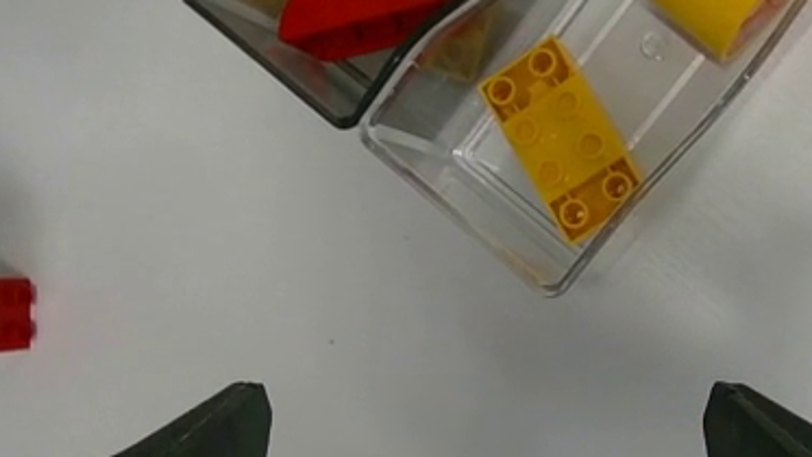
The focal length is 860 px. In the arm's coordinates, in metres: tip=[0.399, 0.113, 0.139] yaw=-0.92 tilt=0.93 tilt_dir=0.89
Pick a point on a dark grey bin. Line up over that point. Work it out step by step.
Dark grey bin: pixel (236, 18)
Where the gripper would land: (621, 359)
Offset right in the image ≈ -0.120 m
Offset up in the image ≈ 0.114 m
Image right, in the arm's axes = (cos(yaw), sin(yaw)) = (cos(-0.92), sin(-0.92)) = (0.606, -0.796)
Image up, in the arm's axes = (-sin(yaw), cos(yaw)) = (0.796, 0.606)
Move = offset right * image right + offset up * image up = -0.120 * (0.606, -0.796) + 0.114 * (0.796, 0.606) = (0.018, 0.165) m
Target = tip + move = (0.399, 0.113) + (0.018, 0.165) = (0.417, 0.278) m
Distance to move = sqrt(0.018^2 + 0.165^2) = 0.166 m
Lined up already (within 0.02 m)? 0.166 >= 0.02, so no
